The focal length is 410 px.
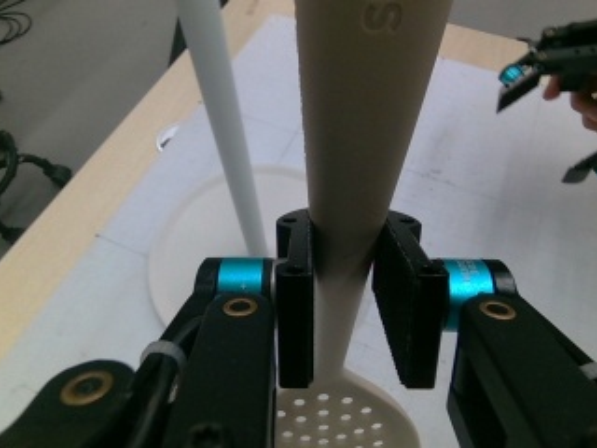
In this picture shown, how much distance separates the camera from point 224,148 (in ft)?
0.835

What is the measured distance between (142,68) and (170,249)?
1.338m

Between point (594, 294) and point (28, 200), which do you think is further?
point (28, 200)

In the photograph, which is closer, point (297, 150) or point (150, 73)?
point (297, 150)

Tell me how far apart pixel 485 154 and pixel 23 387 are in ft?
1.644

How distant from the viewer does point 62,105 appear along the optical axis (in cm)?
140.0

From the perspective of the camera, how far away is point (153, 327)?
1.173 ft

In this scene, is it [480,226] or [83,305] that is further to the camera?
[480,226]

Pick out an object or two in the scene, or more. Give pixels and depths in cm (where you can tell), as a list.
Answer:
- tall pole [221,120]: 23.4 cm
- holed bowl [344,422]

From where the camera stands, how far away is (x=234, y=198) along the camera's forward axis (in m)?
0.302

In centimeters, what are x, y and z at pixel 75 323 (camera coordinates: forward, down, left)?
(36.2, 8.9, 19.9)

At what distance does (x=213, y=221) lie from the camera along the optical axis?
15.71 inches

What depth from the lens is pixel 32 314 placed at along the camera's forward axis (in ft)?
1.209

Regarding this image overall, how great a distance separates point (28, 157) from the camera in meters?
1.176

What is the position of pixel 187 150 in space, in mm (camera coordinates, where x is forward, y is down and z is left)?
(464, -85, 127)

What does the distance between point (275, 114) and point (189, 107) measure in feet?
0.371

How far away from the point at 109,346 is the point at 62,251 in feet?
0.392

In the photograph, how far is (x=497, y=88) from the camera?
0.498 m
